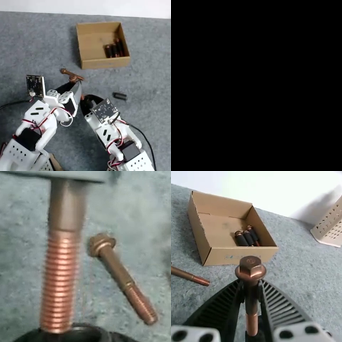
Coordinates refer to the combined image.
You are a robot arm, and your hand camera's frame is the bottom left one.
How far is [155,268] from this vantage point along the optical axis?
288 mm

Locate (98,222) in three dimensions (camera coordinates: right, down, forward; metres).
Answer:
(0.010, -0.028, 0.314)

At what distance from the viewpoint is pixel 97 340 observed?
0.384ft

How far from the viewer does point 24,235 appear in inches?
11.42

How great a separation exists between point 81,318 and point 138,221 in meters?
0.114

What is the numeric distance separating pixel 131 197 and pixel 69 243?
0.824 ft

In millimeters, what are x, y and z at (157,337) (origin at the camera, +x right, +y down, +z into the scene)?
(45, 51, 244)

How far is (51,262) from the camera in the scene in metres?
0.105

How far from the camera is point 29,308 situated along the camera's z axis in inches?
9.63

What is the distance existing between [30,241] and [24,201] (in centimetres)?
4.5

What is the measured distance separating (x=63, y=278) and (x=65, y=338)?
2.2 cm

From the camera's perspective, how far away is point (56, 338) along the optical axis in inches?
4.44

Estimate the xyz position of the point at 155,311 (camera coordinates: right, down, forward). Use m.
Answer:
(0.047, 0.036, 0.259)

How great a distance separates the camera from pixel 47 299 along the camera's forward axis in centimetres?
10.8

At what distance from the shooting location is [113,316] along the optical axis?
250 mm

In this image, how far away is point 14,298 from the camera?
0.815 ft

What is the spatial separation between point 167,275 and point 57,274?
0.192m

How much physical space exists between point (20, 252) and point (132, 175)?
14.8 cm
